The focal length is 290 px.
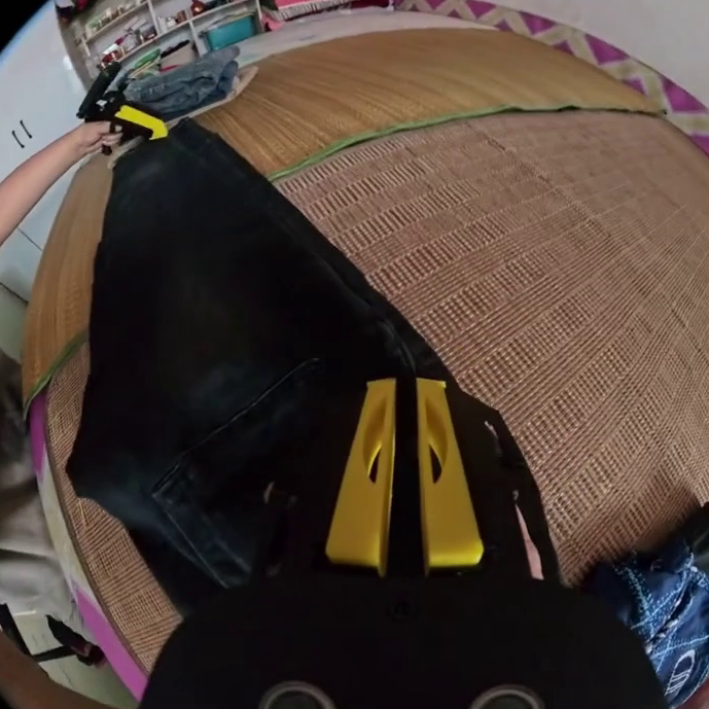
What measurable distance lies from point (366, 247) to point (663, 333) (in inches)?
14.84

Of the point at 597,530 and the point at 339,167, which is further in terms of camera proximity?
the point at 339,167

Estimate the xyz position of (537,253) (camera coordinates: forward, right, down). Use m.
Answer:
(0.279, 0.202, -0.121)

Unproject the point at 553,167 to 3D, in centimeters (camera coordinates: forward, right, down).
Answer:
(34.1, 29.6, -31.2)

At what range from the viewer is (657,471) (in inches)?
6.72

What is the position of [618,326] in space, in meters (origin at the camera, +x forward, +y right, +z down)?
(0.234, 0.287, -0.039)

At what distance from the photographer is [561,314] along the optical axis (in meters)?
0.25

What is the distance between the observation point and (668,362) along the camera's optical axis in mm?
210

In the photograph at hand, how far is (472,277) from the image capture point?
276mm

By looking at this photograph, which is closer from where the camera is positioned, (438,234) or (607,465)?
(607,465)

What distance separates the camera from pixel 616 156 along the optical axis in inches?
14.10

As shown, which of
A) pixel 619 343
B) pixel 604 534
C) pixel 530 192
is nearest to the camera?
pixel 604 534

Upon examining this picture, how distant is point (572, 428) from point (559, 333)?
9.6 cm

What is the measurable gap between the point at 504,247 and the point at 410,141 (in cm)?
24.3

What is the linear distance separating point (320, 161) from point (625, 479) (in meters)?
0.54

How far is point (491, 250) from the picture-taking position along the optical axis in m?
0.29

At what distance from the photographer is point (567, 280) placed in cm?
26.3

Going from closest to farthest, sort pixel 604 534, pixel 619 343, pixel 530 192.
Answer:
pixel 604 534 < pixel 619 343 < pixel 530 192

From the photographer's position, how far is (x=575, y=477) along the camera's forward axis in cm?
19.1

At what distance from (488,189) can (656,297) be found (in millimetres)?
268

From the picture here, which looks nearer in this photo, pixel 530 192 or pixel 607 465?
pixel 607 465

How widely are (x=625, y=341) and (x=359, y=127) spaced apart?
1.634 feet

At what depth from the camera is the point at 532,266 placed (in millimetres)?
274
